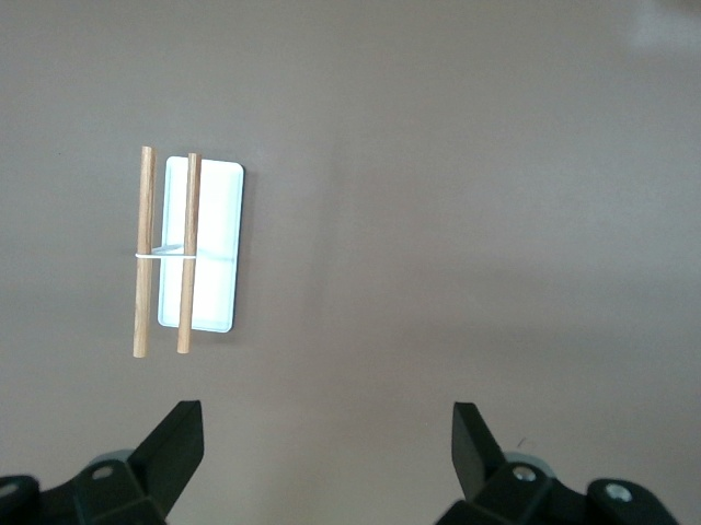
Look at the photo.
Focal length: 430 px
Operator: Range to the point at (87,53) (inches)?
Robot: Looks like 22.6 inches.
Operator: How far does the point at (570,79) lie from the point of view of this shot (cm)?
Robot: About 57.2 centimeters from the camera.
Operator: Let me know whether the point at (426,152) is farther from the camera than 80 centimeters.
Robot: no
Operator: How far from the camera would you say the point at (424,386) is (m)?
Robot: Roughly 0.627 meters.
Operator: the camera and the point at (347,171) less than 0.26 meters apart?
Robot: no
